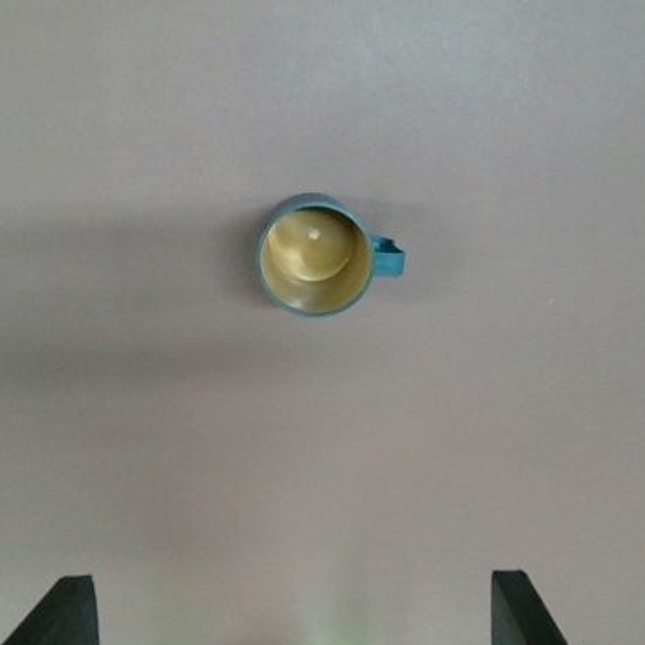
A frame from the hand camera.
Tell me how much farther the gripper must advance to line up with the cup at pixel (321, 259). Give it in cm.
40cm.
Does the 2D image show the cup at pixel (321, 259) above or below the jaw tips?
Above.
